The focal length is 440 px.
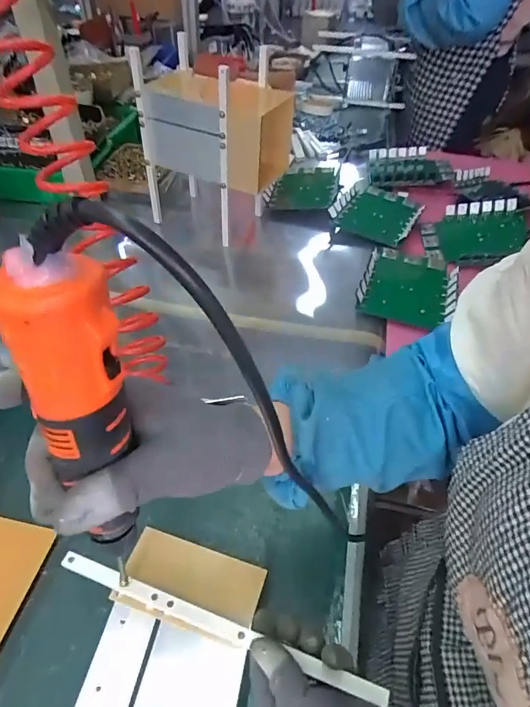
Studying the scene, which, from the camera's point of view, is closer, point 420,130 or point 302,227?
point 302,227

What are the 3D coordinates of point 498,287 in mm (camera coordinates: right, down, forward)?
(159, -45, 296)

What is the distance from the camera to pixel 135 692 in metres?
0.338

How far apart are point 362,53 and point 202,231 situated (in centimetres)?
91.7

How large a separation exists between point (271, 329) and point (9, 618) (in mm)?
464

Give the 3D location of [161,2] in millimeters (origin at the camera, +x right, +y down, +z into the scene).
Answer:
(-334, -1131, 1403)

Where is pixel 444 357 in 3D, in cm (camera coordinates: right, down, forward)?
(13.3, 0.3, 32.4)

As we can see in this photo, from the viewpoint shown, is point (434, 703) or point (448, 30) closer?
point (434, 703)

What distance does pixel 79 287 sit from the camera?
15.5 centimetres

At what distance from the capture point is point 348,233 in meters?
0.839

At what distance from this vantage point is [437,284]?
0.734 meters

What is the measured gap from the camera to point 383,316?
674mm

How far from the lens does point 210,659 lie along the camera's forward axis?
34.9 cm

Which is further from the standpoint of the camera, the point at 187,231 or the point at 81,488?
the point at 187,231

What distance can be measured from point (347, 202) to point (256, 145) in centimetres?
24.1

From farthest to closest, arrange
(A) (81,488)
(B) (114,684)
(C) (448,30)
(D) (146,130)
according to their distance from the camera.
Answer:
(C) (448,30), (D) (146,130), (B) (114,684), (A) (81,488)

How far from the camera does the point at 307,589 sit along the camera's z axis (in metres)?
0.452

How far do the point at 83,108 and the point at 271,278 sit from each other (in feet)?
1.911

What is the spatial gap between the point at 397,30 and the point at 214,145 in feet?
3.180

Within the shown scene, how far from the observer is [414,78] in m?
1.297

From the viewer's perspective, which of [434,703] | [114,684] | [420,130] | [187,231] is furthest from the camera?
[420,130]

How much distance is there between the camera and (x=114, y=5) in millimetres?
1390

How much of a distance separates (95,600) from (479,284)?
44.7 cm
